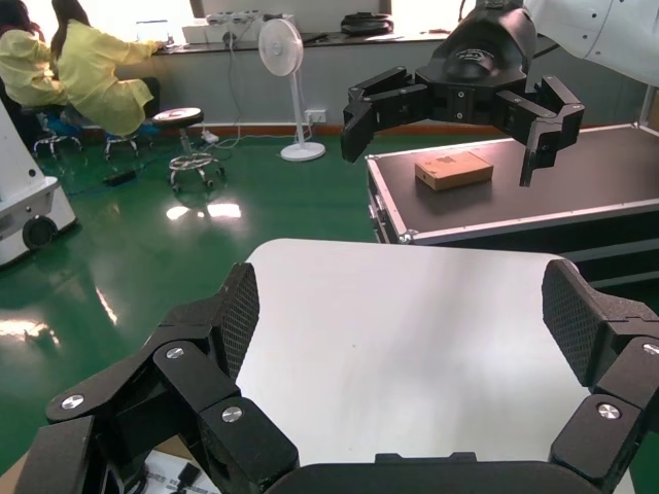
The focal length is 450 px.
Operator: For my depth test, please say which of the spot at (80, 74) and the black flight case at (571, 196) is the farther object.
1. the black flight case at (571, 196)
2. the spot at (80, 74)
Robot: 2
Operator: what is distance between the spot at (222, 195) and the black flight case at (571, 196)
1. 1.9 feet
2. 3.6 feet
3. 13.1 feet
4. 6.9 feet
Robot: 4
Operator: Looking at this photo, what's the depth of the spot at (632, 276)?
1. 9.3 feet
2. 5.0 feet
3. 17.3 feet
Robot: 2
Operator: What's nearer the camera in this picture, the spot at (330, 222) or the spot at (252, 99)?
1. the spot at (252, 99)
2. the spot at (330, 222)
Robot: 2
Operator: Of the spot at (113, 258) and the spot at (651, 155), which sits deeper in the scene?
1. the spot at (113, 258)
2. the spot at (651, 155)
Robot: 1
